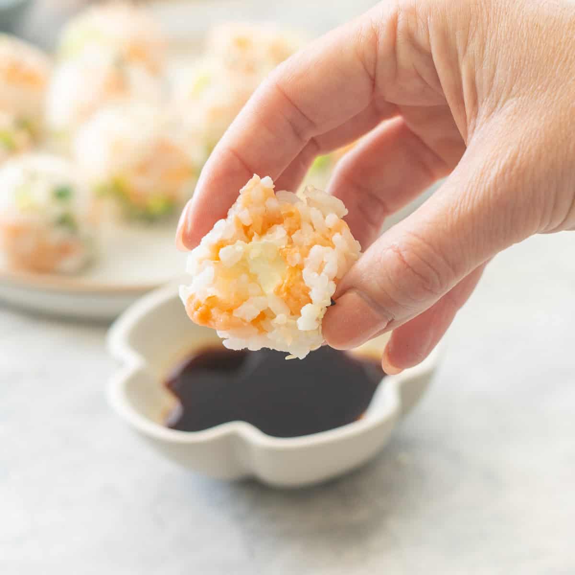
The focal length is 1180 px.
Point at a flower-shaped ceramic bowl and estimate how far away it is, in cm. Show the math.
Pixel: (239, 440)
Edge pixels: (117, 371), (379, 449)
Size in the image = sqrt((379 - 117)**2 + (449 - 371)**2) = 273 px
Real size ~ 7.5 cm
Distance from the camera = focal length * real size / size in the image = 1180 * 7.5 / 273 = 32.4 cm
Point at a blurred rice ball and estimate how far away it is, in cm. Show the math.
Pixel: (137, 159)
Edge pixels: (83, 124), (190, 195)
Size in the image = sqrt((190 - 83)**2 + (195 - 124)**2) = 128 px
Real size ~ 5.1 cm
Distance from the camera = focal length * real size / size in the image = 1180 * 5.1 / 128 = 47.0 cm
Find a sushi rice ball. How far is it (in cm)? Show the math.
Pixel: (271, 268)
Edge pixels: (219, 336), (327, 194)
Size in the image = sqrt((327 - 219)**2 + (336 - 194)**2) = 178 px
Real size ~ 3.8 cm
Distance from the camera = focal length * real size / size in the image = 1180 * 3.8 / 178 = 25.2 cm
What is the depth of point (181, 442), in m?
0.32
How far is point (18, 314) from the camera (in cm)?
43.3
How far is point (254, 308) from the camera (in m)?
0.25
